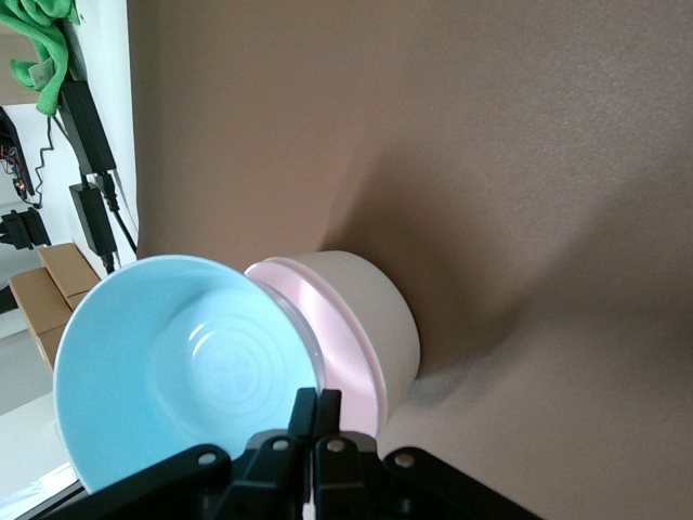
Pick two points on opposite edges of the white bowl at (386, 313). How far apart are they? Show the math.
Real size ≈ 9.2 cm
Opposite edges: (305, 255), (399, 402)
Size in the image = √((399 - 305)² + (402 - 255)²) = 174 px
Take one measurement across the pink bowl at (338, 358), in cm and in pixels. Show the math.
Real size ≈ 9.2 cm
Opposite edges: (305, 256), (398, 403)
Size in the image = √((398 - 305)² + (403 - 256)²) = 174 px
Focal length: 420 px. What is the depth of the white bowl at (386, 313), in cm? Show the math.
Depth = focal length · real size / size in the image = 420 · 9.2 / 174 = 22.2 cm
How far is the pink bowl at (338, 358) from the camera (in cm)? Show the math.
Depth = focal length · real size / size in the image = 420 · 9.2 / 174 = 22.2 cm
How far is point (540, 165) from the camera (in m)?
0.165
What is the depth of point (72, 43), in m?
0.511
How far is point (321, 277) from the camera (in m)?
0.207
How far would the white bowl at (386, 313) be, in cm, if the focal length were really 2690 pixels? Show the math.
Depth = focal length · real size / size in the image = 2690 · 9.2 / 174 = 142.2 cm
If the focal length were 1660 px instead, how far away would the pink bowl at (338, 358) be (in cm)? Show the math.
Depth = focal length · real size / size in the image = 1660 · 9.2 / 174 = 87.8 cm
